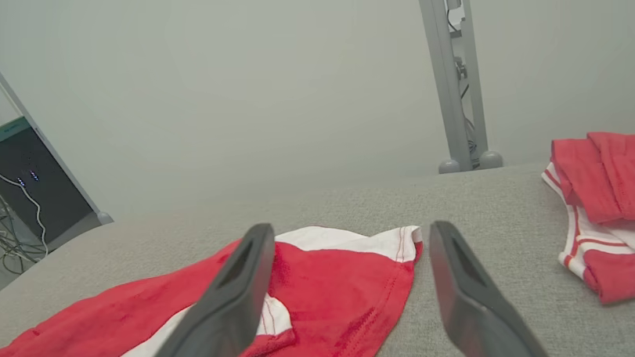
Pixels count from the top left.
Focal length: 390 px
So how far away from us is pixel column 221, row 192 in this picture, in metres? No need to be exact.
0.93

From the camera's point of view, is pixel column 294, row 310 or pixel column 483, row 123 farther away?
pixel column 483, row 123

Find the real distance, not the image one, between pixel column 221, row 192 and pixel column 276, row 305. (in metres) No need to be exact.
0.70

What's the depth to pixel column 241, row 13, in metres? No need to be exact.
0.69

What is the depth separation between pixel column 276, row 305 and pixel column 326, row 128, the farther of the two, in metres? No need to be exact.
0.49

